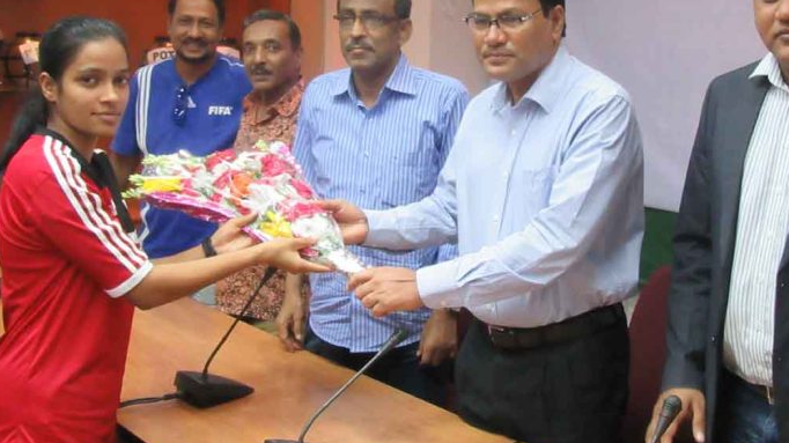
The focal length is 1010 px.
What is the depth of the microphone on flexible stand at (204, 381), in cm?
228.3
